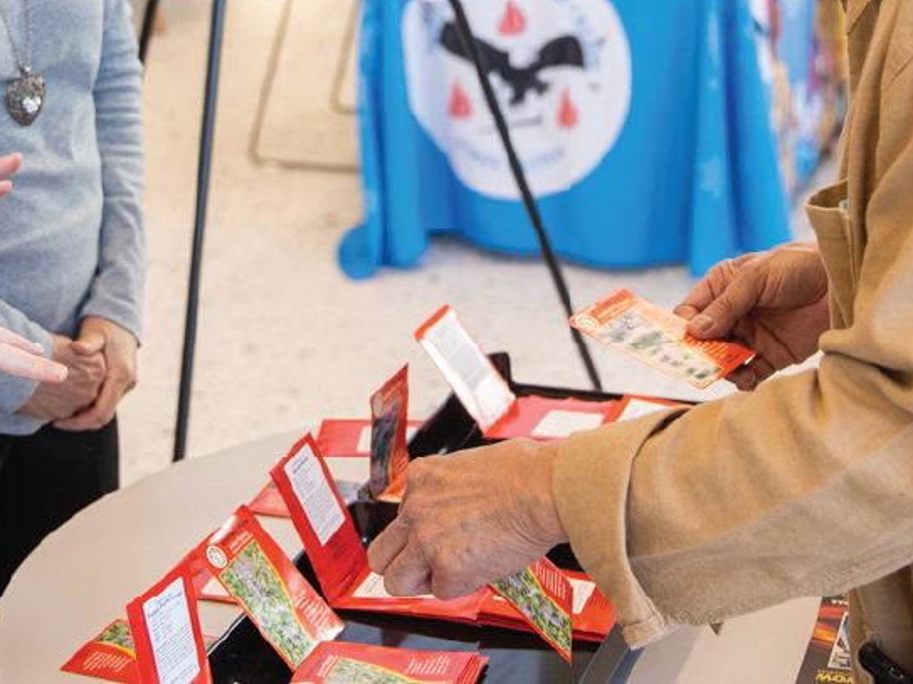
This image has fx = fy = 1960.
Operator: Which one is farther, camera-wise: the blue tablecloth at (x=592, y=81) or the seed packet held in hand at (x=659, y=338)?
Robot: blue tablecloth
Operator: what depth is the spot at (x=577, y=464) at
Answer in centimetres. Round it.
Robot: 150
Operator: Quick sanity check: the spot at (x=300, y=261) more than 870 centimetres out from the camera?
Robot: no
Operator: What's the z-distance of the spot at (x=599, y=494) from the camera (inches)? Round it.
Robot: 58
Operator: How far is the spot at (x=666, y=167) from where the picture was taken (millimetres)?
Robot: 3521
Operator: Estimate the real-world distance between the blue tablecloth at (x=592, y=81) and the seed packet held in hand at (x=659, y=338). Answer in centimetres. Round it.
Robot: 159
